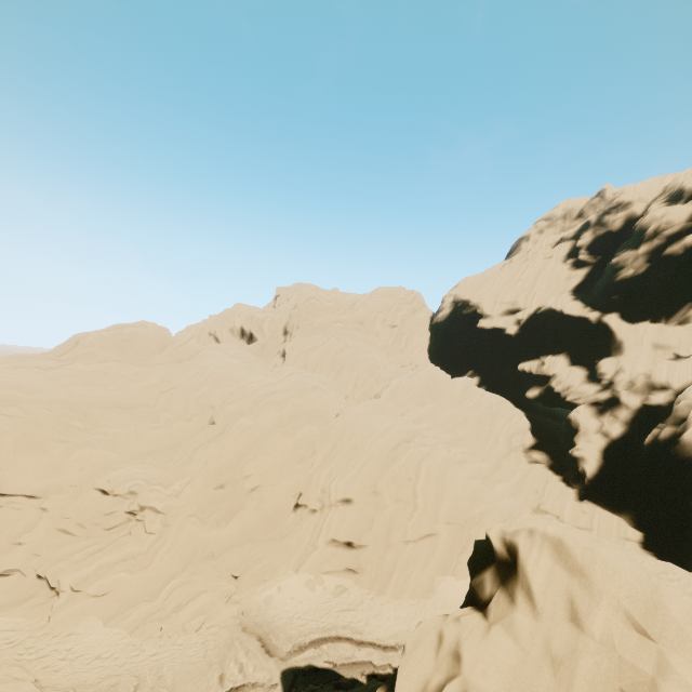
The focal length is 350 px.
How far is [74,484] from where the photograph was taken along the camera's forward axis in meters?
20.2

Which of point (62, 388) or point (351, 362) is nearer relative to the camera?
point (62, 388)

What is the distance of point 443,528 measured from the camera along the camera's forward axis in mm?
23906

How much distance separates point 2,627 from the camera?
1658 centimetres

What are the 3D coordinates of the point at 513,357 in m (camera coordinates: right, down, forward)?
(18.89, 1.28, 39.12)

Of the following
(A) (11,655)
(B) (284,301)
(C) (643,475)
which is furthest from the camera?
(B) (284,301)

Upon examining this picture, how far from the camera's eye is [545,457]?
29500mm

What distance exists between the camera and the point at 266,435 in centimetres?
2464

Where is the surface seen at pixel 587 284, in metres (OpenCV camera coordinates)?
(25.38, -6.42, 36.34)

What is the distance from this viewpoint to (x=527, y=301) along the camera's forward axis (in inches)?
1576

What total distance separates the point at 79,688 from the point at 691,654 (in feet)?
67.0

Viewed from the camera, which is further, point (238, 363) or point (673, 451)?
point (238, 363)

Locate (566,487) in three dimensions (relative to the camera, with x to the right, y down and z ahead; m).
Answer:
(17.26, 11.07, 27.14)

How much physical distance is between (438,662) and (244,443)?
1942 centimetres

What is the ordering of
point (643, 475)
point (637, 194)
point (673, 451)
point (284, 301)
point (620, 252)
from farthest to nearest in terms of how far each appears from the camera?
1. point (284, 301)
2. point (637, 194)
3. point (620, 252)
4. point (643, 475)
5. point (673, 451)

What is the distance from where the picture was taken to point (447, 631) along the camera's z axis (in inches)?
270

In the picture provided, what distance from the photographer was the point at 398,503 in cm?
2408

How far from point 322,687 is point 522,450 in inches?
959

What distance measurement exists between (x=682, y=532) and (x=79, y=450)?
39.8 m

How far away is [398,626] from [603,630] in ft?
60.6

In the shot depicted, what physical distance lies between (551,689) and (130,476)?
74.4ft

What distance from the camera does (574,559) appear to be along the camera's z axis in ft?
20.7

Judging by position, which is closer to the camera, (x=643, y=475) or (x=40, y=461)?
(x=40, y=461)
